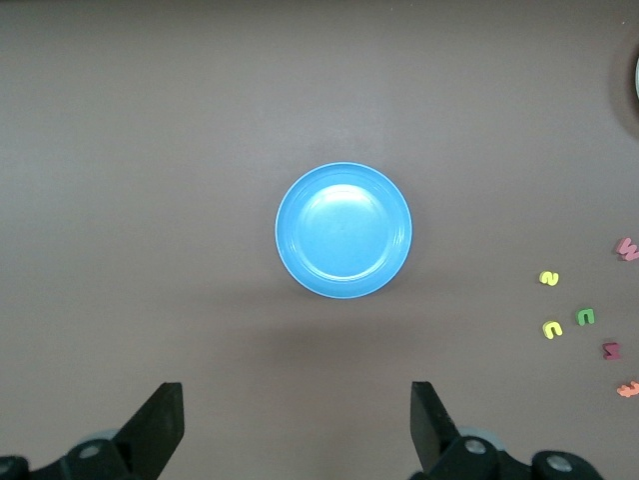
viewer distance to point [209, 430]:
62.0 centimeters.
point [492, 276] depth value:
58.7 centimeters.
distance point [570, 151] to point [596, 199]:
8.2 centimeters.
range to point [614, 49]:
54.8 centimeters.
distance camera to point [570, 151]:
56.6 centimeters.
